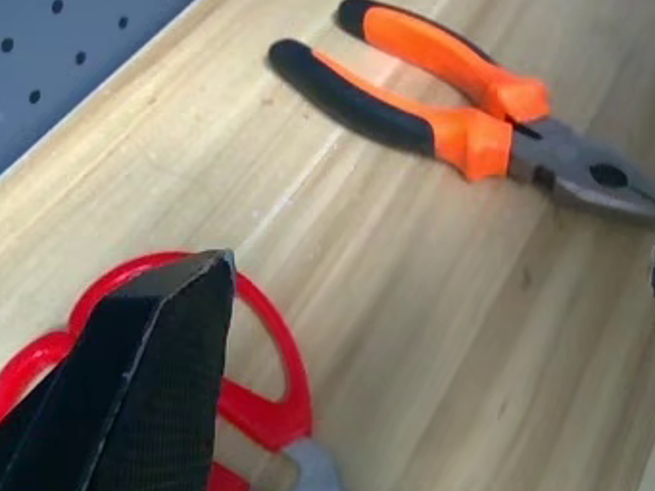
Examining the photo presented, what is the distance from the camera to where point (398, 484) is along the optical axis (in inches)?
7.92

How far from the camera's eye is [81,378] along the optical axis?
0.07 meters

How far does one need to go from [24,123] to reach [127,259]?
0.08m

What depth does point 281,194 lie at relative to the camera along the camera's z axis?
26.5cm

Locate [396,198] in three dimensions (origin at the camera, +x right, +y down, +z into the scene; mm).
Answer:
(24, -16, 258)

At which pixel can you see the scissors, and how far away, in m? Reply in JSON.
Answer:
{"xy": [269, 419], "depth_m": 0.214}

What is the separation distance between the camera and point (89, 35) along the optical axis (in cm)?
29.9

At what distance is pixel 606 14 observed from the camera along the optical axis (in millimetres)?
304

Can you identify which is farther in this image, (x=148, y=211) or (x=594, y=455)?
(x=148, y=211)

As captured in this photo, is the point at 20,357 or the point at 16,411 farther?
the point at 20,357

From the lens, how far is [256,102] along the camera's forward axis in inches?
11.55

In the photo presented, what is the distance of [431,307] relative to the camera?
23.2 centimetres

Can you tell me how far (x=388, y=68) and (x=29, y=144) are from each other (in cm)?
14.2

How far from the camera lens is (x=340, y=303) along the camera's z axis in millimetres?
236

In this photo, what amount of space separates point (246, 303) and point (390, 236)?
51mm

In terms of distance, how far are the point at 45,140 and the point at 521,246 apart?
0.598ft

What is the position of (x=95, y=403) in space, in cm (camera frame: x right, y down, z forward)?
(-2.1, 1.4, 6.9)

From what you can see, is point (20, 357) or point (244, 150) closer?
point (20, 357)
